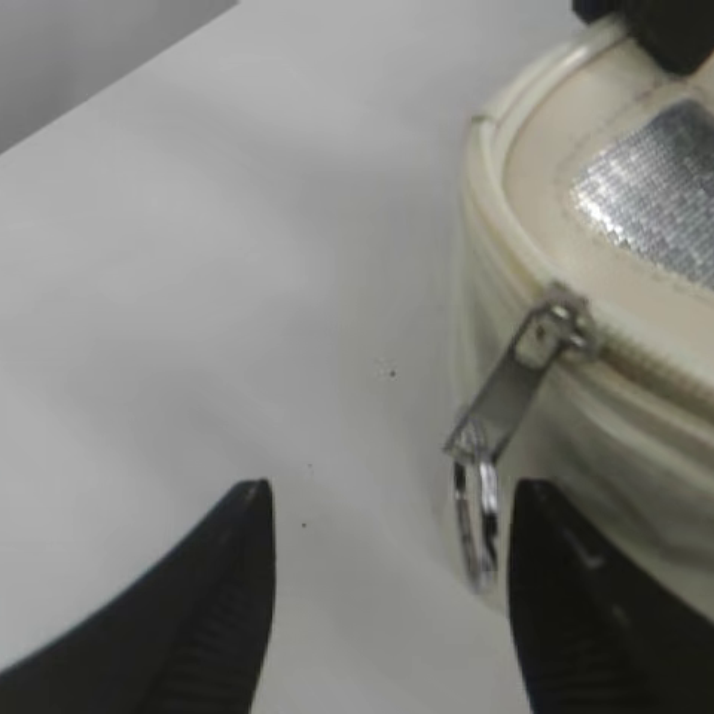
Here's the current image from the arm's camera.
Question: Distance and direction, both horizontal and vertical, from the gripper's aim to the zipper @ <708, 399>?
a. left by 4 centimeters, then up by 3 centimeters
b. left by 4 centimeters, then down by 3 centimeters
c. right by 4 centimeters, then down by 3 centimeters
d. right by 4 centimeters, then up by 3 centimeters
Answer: d. right by 4 centimeters, then up by 3 centimeters

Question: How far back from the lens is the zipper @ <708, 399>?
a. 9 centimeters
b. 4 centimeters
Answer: a. 9 centimeters

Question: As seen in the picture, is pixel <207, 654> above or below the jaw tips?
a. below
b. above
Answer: a. below

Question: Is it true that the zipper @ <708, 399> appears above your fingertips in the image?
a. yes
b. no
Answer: a. yes

